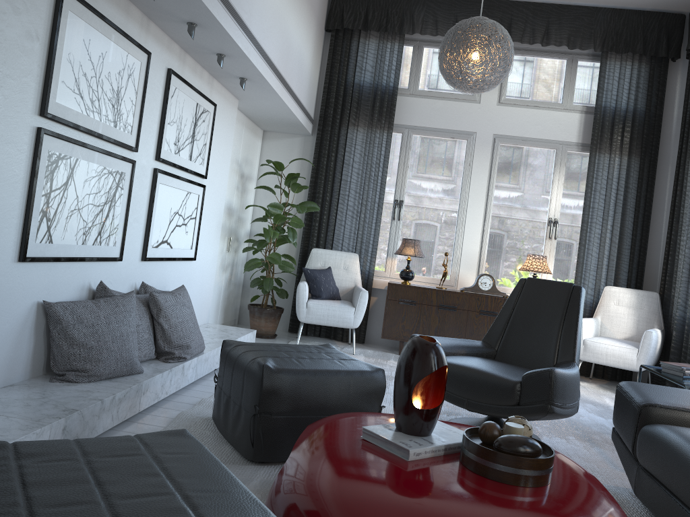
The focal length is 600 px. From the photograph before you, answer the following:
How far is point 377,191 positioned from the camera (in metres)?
5.56

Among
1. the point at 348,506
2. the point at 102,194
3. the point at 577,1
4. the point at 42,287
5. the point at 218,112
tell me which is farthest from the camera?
the point at 577,1

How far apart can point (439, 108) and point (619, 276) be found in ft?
7.22

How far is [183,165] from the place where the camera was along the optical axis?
3688 mm

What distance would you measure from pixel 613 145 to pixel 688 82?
0.78m

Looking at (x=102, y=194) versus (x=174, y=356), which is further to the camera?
(x=174, y=356)

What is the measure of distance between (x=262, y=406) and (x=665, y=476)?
4.64 feet

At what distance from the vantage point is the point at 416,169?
5642mm

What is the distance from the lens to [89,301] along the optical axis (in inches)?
104

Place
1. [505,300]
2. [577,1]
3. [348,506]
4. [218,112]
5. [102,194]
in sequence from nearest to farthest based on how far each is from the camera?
[348,506] < [102,194] < [218,112] < [505,300] < [577,1]

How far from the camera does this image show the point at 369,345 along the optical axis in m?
5.50

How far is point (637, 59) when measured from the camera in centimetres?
531

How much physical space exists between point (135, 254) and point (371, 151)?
281 cm

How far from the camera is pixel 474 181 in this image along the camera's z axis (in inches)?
219

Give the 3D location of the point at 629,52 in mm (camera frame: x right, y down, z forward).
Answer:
(2507, -1612, 5271)

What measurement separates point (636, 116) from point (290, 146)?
316 centimetres

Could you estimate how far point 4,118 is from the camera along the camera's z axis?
2109 millimetres

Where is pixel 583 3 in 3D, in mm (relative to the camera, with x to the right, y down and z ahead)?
(2134, -2076, 5348)

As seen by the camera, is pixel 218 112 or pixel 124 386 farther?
pixel 218 112

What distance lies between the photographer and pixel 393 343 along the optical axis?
5.58m

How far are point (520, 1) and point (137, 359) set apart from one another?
4562 mm

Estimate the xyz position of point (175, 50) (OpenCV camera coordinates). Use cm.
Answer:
(-97, -105, 341)

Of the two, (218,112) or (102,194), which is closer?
(102,194)
